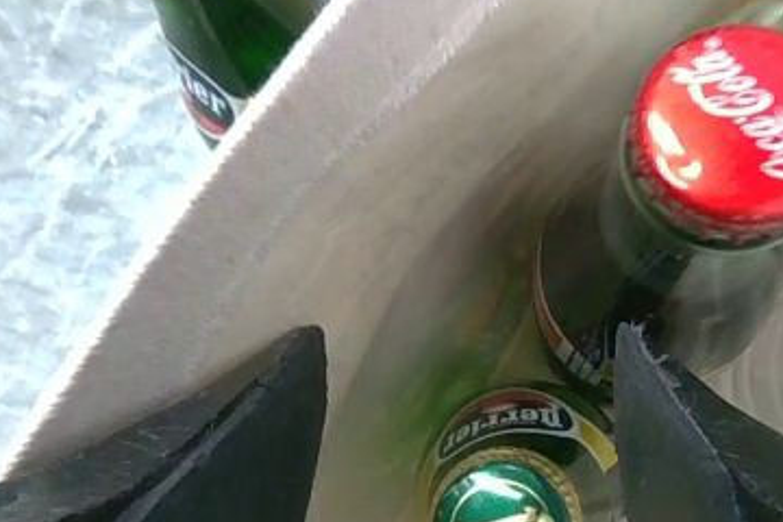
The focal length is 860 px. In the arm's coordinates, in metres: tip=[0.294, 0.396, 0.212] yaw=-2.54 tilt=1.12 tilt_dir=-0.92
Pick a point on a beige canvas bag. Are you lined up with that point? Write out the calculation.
Beige canvas bag: pixel (370, 205)
Spot straight below the gripper: (509, 388)
Offset right in the picture ≈ -0.014 m
Offset up in the picture ≈ 0.022 m
Picture right, in the arm's axes = (cos(yaw), sin(yaw)) = (cos(-2.54), sin(-2.54)) = (-0.824, -0.566)
Picture up, in the arm's axes = (-sin(yaw), cos(yaw)) = (0.566, -0.824)
Move = offset right × picture right + offset up × picture up = -0.014 × (-0.824, -0.566) + 0.022 × (0.566, -0.824) = (0.024, -0.010) m
New position = tip + move = (0.294, 0.396) + (0.024, -0.010) = (0.318, 0.386) m
Length of the move = √(0.024² + (-0.010)²) = 0.026 m
Lined up (within 0.02 m)? 0.026 ≥ 0.02, so no
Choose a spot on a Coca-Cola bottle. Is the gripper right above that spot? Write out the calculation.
Coca-Cola bottle: pixel (736, 129)
Spot straight below the gripper: (509, 388)
Offset right in the picture ≈ 0.040 m
Offset up in the picture ≈ 0.020 m
Picture right, in the arm's axes = (cos(yaw), sin(yaw)) = (cos(-2.54), sin(-2.54)) = (-0.824, -0.566)
Picture up, in the arm's axes = (-sin(yaw), cos(yaw)) = (0.566, -0.824)
Move = offset right × picture right + offset up × picture up = 0.040 × (-0.824, -0.566) + 0.020 × (0.566, -0.824) = (-0.022, -0.039) m
New position = tip + move = (0.294, 0.396) + (-0.022, -0.039) = (0.272, 0.357) m
Length of the move = √((-0.022)² + (-0.039)²) = 0.045 m
Lined up (within 0.02 m)? 0.045 ≥ 0.02, so no
